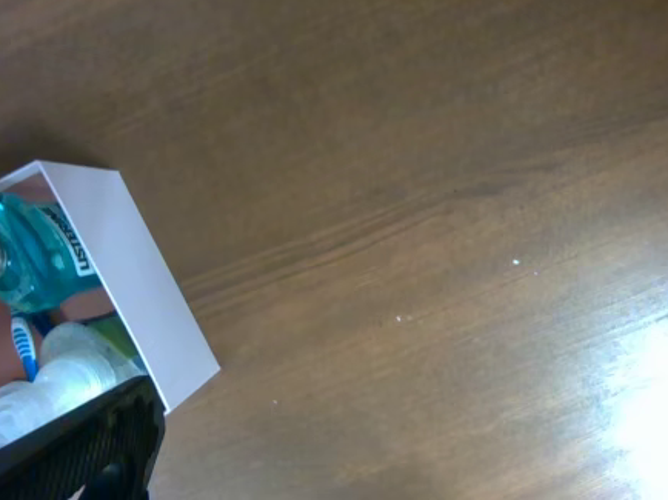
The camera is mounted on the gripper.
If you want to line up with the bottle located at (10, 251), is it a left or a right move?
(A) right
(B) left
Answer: B
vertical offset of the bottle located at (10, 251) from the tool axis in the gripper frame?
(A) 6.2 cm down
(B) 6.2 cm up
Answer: A
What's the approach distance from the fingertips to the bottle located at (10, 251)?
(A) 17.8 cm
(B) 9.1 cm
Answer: A
